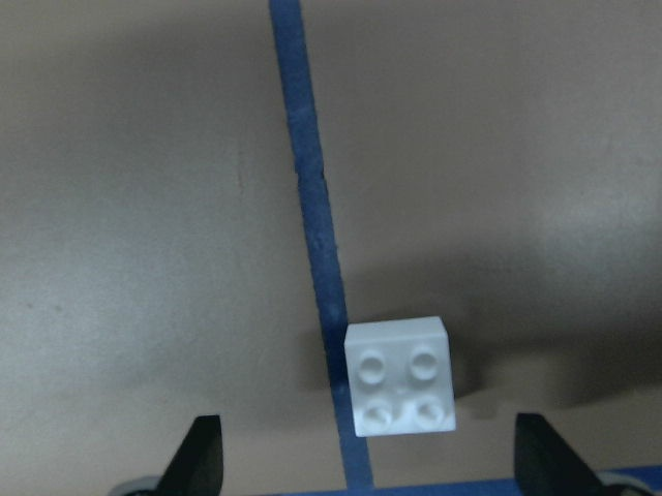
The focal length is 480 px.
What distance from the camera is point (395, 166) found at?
6.40 inches

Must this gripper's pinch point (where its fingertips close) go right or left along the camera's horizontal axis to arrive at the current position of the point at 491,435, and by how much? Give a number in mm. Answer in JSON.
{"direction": "right", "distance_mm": 45}

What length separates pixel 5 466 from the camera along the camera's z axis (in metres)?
0.199

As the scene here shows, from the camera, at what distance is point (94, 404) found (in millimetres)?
191

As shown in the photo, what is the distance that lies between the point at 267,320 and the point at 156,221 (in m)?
0.055

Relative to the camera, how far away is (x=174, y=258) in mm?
177

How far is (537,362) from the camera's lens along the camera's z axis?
6.62 inches

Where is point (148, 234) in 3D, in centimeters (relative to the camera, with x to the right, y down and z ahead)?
(-6.9, -0.5, 17.7)

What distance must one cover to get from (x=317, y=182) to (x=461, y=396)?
3.66 inches

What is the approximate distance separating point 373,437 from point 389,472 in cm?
1.5

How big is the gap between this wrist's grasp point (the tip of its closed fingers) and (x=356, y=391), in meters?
0.014

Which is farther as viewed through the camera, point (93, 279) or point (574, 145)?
point (93, 279)

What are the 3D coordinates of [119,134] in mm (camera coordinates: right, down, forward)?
(-78, -41, 173)

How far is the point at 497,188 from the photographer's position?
161 mm

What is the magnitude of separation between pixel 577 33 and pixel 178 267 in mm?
157

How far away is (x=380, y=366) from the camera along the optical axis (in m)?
0.154

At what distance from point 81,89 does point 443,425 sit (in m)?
0.171

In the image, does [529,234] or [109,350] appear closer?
[529,234]

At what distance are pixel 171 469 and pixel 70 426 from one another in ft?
0.347

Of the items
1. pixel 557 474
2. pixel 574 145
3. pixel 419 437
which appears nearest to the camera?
pixel 557 474

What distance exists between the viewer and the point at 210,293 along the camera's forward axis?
7.00 inches

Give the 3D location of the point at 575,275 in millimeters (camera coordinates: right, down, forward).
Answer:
(82, 10, 162)

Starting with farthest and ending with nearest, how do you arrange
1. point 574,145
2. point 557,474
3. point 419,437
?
point 419,437, point 574,145, point 557,474

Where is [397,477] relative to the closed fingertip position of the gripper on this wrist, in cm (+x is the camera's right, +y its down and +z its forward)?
(1.2, 2.9, 2.0)

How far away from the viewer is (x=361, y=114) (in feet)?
0.529

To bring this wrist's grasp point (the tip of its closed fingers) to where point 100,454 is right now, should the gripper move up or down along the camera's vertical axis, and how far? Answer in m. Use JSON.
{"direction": "down", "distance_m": 0.026}

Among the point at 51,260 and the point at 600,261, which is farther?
the point at 51,260
